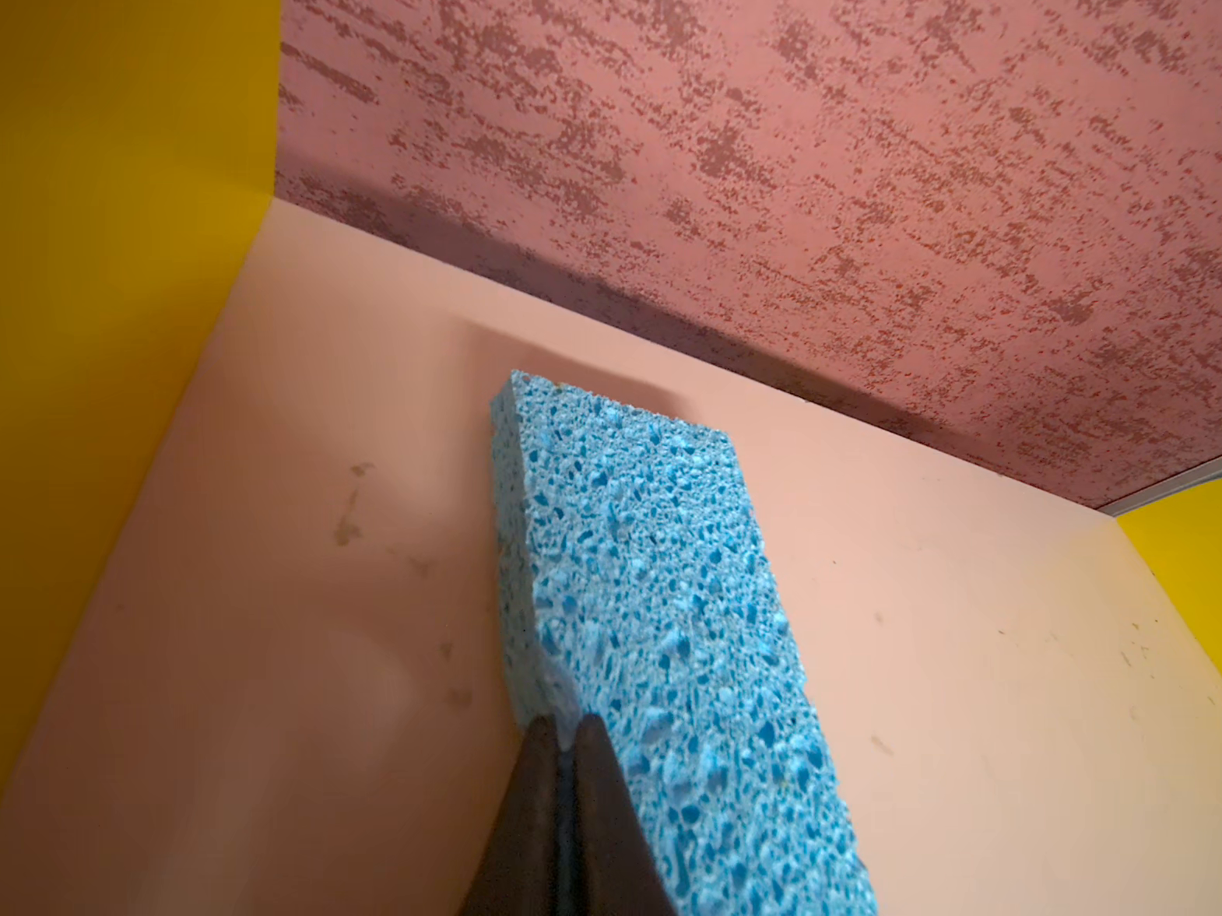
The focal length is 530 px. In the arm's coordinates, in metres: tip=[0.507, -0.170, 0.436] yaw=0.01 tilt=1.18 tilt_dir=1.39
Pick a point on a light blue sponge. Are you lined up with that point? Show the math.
Light blue sponge: at (642, 619)
Where the gripper would land if lowered vertically: (529, 764)
Offset right in the image: about 0.017 m
Offset up in the image: about 0.024 m
Image right, in the arm's axes = (cos(yaw), sin(yaw)) = (cos(0.01), sin(0.01)) = (1.000, 0.010)
Image up, in the arm's axes = (-sin(yaw), cos(yaw)) = (-0.010, 1.000)
Move = offset right * image right + offset up * image up = 0.017 * (1.000, 0.010) + 0.024 * (-0.010, 1.000) = (0.017, 0.024) m
New position = tip + move = (0.507, -0.170) + (0.017, 0.024) = (0.524, -0.146) m
Length of the move = sqrt(0.017^2 + 0.024^2) = 0.029 m
Lined up (within 0.02 m)? 0.029 >= 0.02, so no
